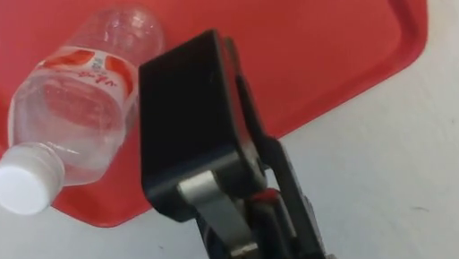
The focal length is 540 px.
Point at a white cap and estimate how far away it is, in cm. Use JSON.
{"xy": [28, 176], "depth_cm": 26.3}
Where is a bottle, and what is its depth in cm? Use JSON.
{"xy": [73, 111], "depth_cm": 30.0}
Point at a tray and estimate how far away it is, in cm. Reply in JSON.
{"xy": [318, 44], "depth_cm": 42.5}
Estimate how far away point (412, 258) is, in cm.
53.4
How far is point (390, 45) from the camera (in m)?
0.417
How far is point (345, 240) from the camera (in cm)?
53.4
